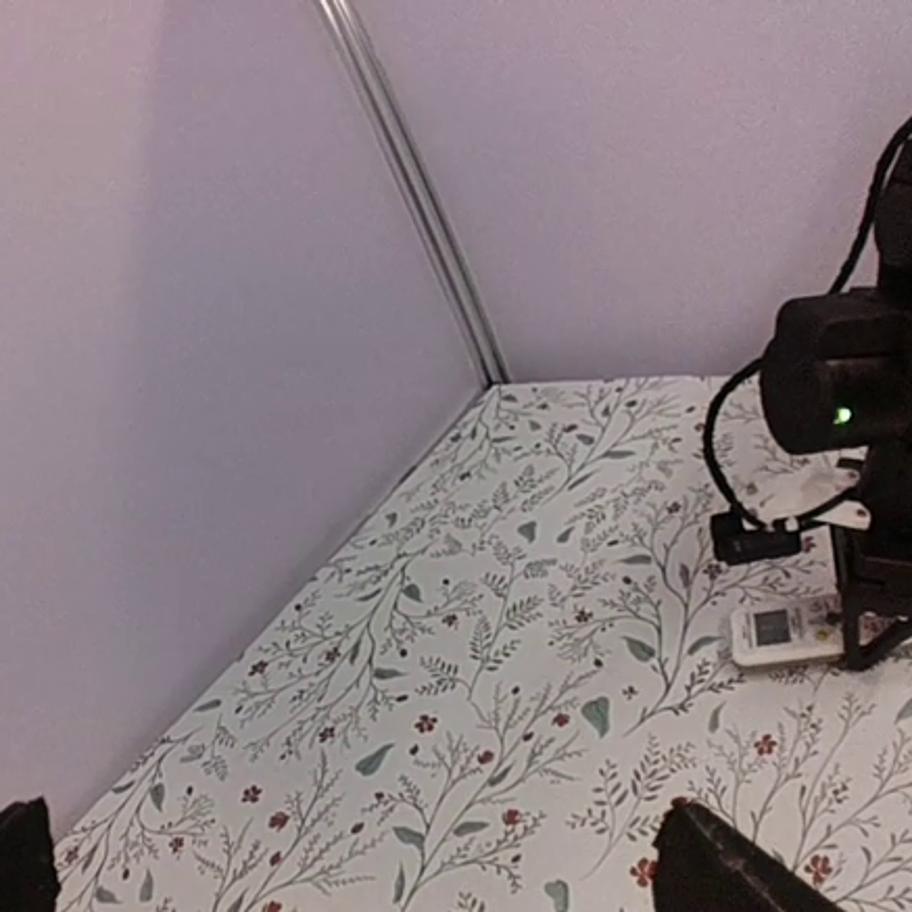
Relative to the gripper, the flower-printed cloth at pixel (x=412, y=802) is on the right.
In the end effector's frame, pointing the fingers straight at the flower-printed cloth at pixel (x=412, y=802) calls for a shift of 4cm right and 29cm down.
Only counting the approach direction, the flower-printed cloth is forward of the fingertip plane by 25cm.
